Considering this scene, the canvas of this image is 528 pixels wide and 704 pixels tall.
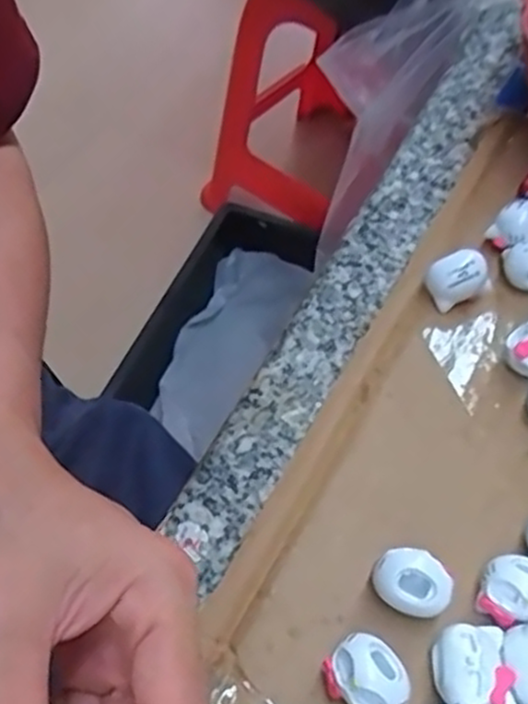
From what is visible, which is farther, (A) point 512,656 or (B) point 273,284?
(B) point 273,284

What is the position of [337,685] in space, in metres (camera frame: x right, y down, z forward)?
(0.023, 0.104, 0.229)

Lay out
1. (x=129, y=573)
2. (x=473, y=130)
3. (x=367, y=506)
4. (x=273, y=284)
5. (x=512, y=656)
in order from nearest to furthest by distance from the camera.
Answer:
(x=129, y=573) < (x=512, y=656) < (x=367, y=506) < (x=473, y=130) < (x=273, y=284)

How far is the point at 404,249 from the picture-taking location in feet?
1.19

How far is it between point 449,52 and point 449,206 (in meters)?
0.22

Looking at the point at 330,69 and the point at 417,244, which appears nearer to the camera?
the point at 417,244

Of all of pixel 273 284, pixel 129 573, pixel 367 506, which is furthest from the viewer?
pixel 273 284

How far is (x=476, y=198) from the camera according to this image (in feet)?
1.24

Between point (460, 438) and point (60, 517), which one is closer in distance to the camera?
point (60, 517)

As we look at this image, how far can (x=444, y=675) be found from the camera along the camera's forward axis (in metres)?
0.23

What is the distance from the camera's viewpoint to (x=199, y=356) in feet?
3.67

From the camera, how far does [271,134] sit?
1506 millimetres

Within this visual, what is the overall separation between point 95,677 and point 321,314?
0.604ft

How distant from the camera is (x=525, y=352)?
0.991 ft

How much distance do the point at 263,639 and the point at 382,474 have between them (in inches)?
3.05

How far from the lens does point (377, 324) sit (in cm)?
33.1

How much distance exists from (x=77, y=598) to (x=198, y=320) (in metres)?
0.95

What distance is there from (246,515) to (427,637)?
0.249 feet

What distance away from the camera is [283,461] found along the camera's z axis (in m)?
0.29

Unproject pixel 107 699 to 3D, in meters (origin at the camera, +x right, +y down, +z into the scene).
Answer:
(-0.046, 0.103, 0.212)

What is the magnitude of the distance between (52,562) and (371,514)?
125 millimetres

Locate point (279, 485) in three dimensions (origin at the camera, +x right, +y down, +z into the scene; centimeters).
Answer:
(0.6, 5.2, 28.7)

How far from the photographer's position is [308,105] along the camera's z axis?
59.75 inches
